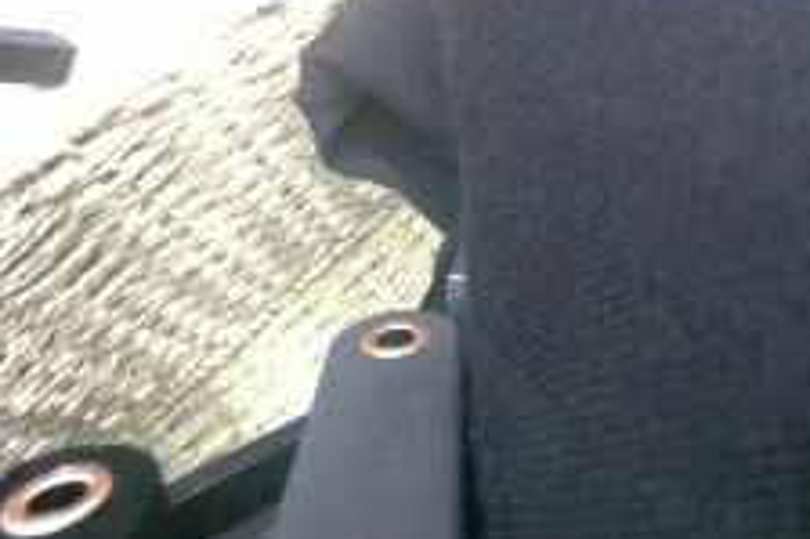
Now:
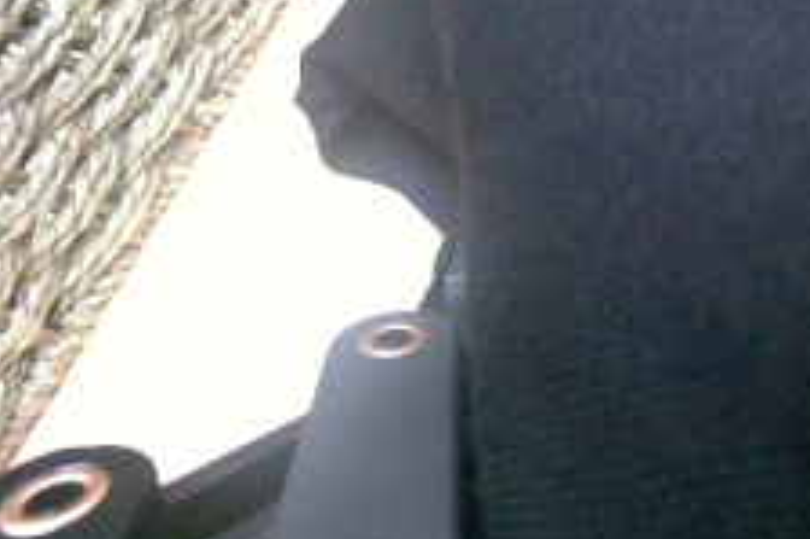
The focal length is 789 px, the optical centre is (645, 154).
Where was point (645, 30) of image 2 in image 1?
moved
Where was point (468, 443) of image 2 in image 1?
on the gripper
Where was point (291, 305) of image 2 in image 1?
out of view
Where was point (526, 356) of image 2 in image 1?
on the gripper
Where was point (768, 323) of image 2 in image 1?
moved
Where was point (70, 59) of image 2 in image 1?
out of view
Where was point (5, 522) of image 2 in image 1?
on the gripper
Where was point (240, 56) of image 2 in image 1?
out of view
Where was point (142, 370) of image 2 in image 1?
out of view
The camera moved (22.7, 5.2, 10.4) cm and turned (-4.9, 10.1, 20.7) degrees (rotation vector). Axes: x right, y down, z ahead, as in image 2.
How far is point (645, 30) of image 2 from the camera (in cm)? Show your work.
Match in image 1: it moved, so can't triangulate
Depth ~ 6.7 cm
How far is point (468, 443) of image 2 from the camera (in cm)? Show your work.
Match in image 1: it moves with the camera, so can't triangulate
Depth ~ 6.9 cm
